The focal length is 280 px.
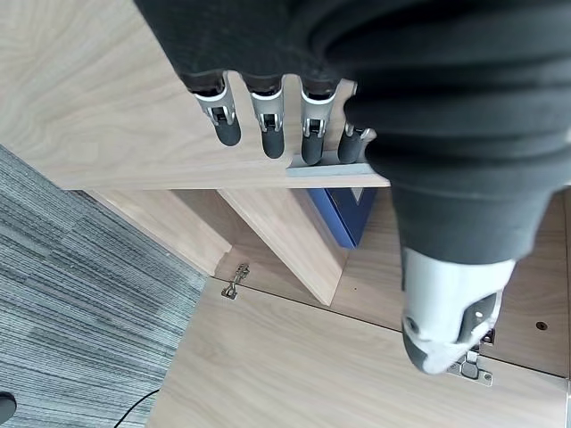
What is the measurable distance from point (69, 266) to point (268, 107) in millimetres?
670

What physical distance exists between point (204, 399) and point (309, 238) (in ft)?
1.59

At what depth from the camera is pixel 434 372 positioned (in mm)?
98

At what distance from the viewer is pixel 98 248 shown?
25.57 inches

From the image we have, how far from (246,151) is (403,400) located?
1.595 ft

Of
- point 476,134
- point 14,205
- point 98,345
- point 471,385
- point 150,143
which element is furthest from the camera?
point 98,345

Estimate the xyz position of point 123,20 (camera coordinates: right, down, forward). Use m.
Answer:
(-0.113, -0.139, 0.186)

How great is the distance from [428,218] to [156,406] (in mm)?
915

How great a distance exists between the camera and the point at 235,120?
167mm

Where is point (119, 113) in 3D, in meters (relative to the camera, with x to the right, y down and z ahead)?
(-0.161, -0.108, 0.261)

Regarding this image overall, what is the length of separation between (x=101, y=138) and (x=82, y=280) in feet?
1.50

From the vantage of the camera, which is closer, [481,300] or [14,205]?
[481,300]

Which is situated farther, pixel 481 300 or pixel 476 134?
pixel 481 300

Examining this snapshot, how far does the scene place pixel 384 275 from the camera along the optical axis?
0.59 metres

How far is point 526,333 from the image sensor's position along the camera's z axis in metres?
0.44

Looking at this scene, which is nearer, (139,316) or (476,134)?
(476,134)

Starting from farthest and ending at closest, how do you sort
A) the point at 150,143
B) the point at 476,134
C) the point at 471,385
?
the point at 471,385
the point at 150,143
the point at 476,134

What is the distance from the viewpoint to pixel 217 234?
2.721 ft

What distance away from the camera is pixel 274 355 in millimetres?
632

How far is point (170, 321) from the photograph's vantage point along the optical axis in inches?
31.79

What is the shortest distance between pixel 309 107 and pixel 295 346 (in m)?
0.57

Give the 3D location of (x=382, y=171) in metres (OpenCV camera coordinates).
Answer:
(0.021, -0.014, 0.066)

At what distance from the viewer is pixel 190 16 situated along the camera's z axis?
61 millimetres
